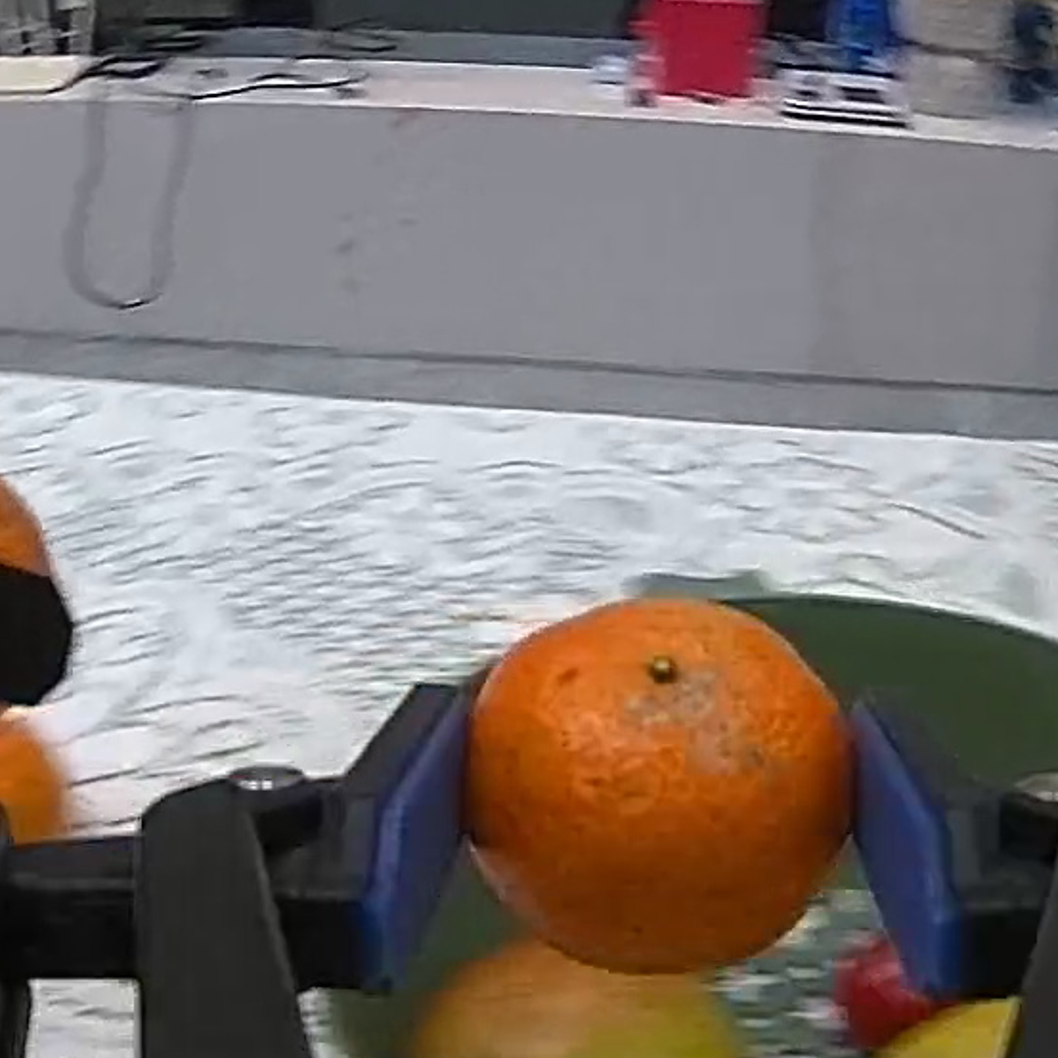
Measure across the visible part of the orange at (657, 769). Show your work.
True span ≈ 3.6 cm
Edges: (657, 599), (657, 972)
Apparent span = 972 − 599 = 373 px
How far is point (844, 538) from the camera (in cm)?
52.5
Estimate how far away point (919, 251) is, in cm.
164.1
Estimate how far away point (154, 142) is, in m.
1.600
